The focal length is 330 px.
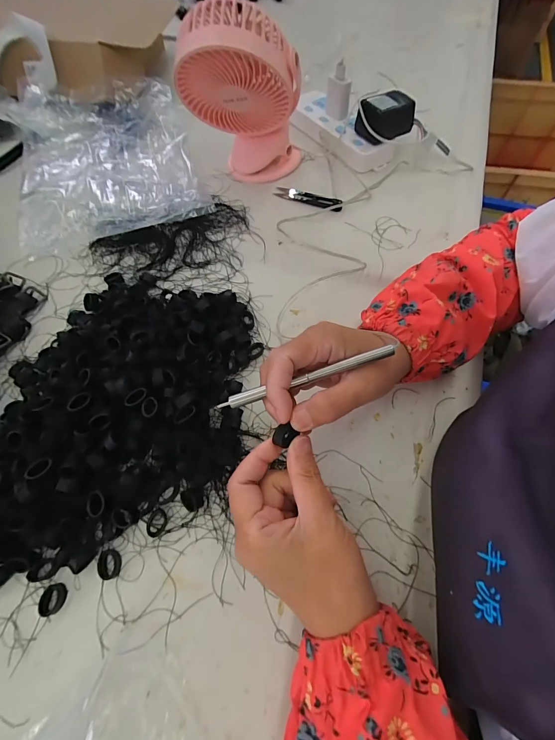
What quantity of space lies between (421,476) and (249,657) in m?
0.194

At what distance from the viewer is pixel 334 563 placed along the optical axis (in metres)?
0.194

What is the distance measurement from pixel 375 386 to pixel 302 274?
0.208 meters

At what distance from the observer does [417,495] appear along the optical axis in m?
0.286

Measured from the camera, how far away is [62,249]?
0.415 metres

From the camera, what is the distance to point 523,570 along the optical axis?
6.47 inches

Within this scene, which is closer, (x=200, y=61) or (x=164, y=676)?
(x=164, y=676)

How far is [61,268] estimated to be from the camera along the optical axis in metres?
0.418

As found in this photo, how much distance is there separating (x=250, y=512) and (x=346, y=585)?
0.228 ft

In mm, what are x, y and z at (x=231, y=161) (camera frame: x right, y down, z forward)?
(-70, -322, 494)

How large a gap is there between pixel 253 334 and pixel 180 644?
0.897ft

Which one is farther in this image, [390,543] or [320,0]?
[320,0]

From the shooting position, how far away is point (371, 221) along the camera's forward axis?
429mm

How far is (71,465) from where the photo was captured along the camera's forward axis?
27.5 centimetres

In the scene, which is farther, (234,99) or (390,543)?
(234,99)

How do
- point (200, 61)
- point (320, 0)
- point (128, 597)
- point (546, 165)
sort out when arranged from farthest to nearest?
point (546, 165)
point (320, 0)
point (200, 61)
point (128, 597)

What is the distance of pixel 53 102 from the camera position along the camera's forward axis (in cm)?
50.5

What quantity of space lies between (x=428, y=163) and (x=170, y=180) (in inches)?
15.18

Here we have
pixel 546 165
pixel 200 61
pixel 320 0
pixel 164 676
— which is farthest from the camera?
pixel 546 165

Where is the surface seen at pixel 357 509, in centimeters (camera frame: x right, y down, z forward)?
(7.1, 12.0, 28.3)

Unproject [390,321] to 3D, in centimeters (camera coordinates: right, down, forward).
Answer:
(9.7, -4.2, 27.0)

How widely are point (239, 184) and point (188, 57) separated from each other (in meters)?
0.155

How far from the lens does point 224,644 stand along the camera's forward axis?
0.249 meters
